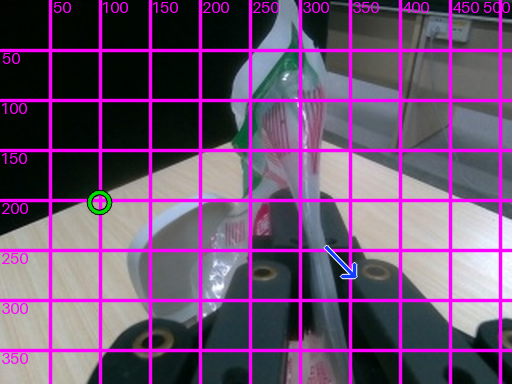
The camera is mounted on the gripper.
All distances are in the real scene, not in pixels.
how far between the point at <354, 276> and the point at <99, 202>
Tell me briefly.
Around 0.50 m, point to point.

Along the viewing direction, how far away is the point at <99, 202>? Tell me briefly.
Around 0.51 m.

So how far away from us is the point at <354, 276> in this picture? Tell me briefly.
0.07 m from the camera.

